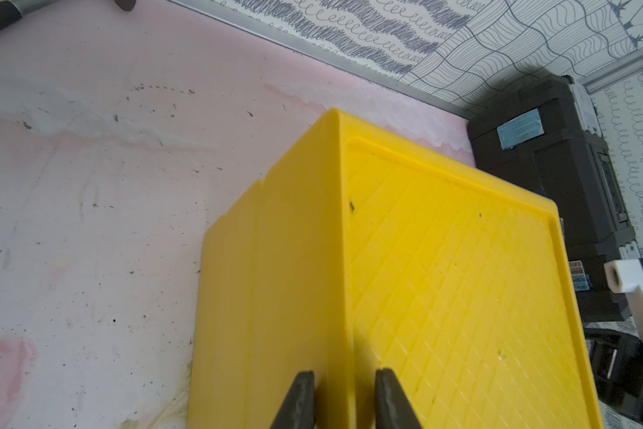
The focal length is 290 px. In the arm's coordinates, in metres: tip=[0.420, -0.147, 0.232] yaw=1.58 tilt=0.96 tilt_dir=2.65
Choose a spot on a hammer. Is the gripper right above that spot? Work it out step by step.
Hammer: pixel (6, 11)
Going straight down, the gripper lands at: (345, 389)
Error right in the picture ~ -0.184 m
Error up in the picture ~ 0.238 m
Picture right, in the arm's axes = (cos(yaw), sin(yaw)) = (cos(1.58), sin(1.58)) = (-0.009, 1.000)
Picture up, in the arm's axes = (-sin(yaw), cos(yaw)) = (-1.000, -0.009)
Move = error right * picture right + error up * picture up = -0.184 * (-0.009, 1.000) + 0.238 * (-1.000, -0.009) = (-0.236, -0.186) m
New position = tip + move = (0.420, -0.147) + (-0.236, -0.186) = (0.184, -0.333) m
Distance to move = sqrt((-0.236)**2 + (-0.186)**2) = 0.300 m
Lined up (within 0.02 m)? 0.300 >= 0.02, so no
